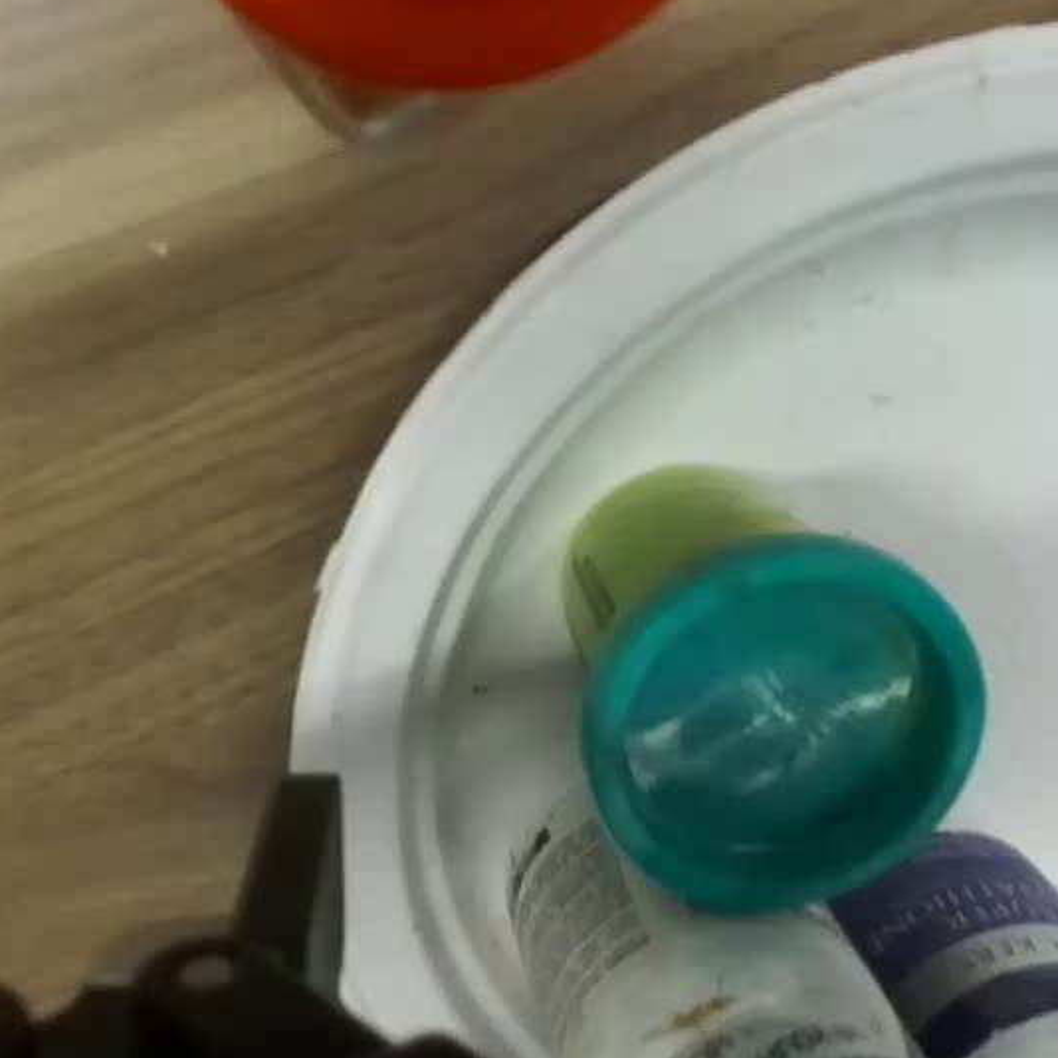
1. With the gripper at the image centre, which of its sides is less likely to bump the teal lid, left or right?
left
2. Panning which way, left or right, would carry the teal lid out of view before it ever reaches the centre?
left
